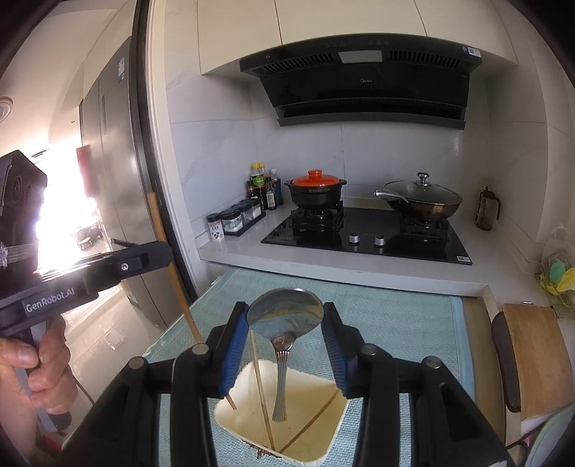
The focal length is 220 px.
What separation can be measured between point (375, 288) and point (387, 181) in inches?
24.46

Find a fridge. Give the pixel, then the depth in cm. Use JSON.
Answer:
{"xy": [115, 179], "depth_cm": 84.1}

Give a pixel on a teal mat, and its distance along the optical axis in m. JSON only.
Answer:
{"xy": [395, 316], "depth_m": 0.487}

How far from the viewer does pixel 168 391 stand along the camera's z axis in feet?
0.209

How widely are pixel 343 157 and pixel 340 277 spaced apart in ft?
2.172

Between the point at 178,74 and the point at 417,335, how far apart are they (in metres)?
1.136

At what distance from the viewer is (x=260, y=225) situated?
96.6cm

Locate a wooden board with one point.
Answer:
(531, 352)

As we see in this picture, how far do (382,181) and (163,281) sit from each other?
1.204m

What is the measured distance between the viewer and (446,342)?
375mm

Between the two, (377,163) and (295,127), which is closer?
(377,163)

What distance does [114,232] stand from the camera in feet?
3.682

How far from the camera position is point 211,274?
90.5 centimetres

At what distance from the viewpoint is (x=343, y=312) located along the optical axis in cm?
53.5

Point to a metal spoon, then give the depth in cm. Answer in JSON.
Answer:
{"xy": [285, 316], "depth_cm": 11.1}

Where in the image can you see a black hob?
(370, 234)

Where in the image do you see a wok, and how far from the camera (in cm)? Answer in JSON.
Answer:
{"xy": [420, 202], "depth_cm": 58.4}

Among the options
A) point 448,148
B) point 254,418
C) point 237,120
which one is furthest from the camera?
point 237,120

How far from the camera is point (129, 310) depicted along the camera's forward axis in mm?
1787

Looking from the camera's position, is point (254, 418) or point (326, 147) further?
point (326, 147)

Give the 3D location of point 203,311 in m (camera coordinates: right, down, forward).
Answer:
(-0.233, 0.185, 0.597)

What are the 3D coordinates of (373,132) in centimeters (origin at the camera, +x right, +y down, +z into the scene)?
(41.9, -54.6, 87.3)

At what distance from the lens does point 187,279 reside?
0.867 metres
